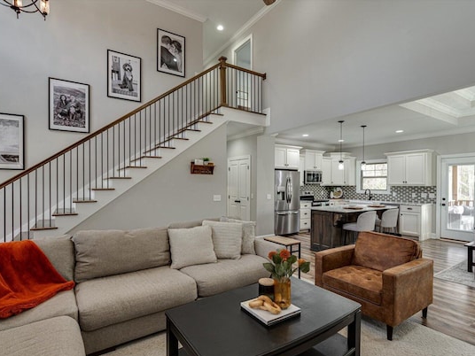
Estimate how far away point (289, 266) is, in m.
1.78
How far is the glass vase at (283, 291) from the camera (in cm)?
179.6
